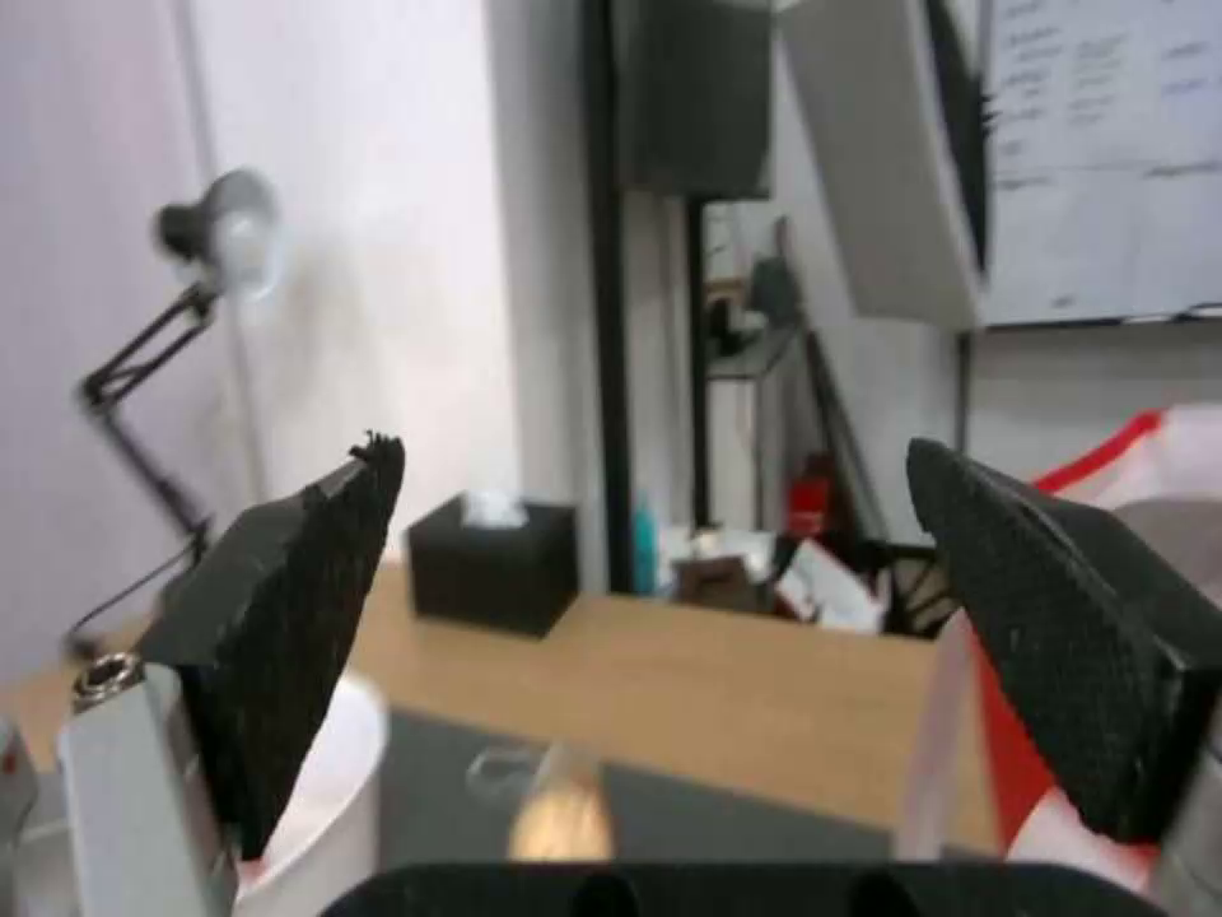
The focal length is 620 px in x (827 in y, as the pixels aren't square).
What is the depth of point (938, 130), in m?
1.301
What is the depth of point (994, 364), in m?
2.444
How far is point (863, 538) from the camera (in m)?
2.650
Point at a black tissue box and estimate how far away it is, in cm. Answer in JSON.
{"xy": [490, 577], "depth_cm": 76.4}
